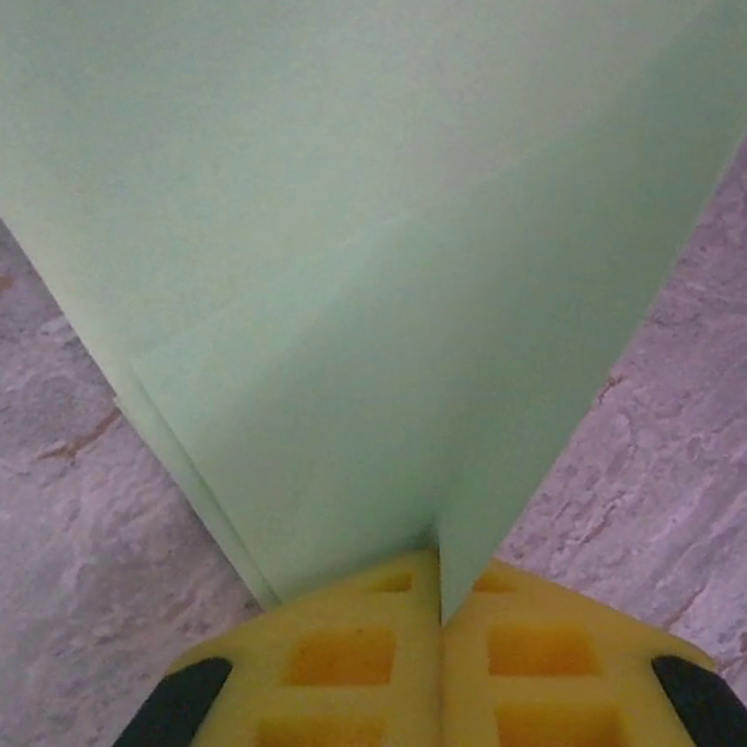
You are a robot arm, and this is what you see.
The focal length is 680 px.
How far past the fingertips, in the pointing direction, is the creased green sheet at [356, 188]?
approx. 1.4 cm
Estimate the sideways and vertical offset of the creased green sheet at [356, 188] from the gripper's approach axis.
1.0 cm left, 5.2 cm up
